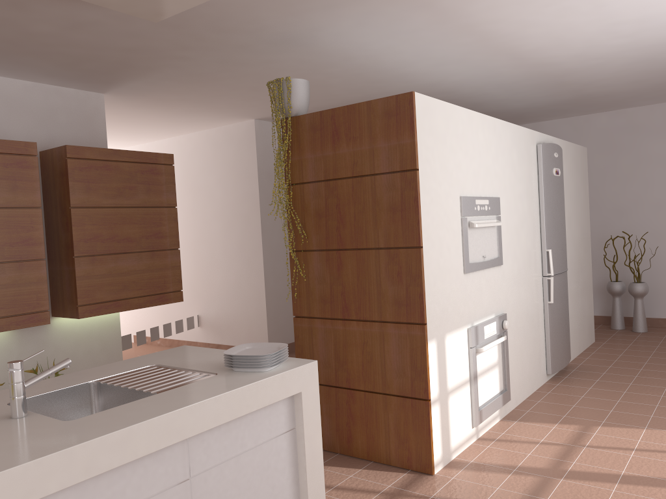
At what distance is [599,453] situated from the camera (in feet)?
10.4

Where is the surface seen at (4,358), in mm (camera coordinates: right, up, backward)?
(-2243, -743, -3935)

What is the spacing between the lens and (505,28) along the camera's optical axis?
356cm

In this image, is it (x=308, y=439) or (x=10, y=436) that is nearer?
(x=10, y=436)

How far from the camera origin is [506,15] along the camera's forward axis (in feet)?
11.0

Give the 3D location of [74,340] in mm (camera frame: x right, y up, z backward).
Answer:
(-1945, -688, -4340)

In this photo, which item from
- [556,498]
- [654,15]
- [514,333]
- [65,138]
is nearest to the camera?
[556,498]

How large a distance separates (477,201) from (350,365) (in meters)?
1.27

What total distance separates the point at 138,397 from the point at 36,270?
215 cm

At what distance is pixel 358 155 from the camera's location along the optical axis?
3166mm

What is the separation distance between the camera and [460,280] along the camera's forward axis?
3.35 m

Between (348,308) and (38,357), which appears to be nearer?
(348,308)

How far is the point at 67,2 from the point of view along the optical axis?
2808 mm

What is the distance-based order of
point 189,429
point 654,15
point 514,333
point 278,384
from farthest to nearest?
point 514,333 > point 654,15 > point 278,384 > point 189,429

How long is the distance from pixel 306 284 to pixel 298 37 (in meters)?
1.50

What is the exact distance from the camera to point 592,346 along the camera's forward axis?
5.74 metres

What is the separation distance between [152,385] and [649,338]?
18.2 feet

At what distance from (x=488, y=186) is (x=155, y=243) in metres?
2.54

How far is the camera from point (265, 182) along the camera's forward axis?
6.06 m

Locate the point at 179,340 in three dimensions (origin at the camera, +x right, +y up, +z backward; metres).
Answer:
(-1.84, -1.08, -6.89)

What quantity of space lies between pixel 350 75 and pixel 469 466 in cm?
292

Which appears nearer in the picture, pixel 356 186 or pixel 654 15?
pixel 356 186

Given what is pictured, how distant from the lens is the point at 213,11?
303 cm
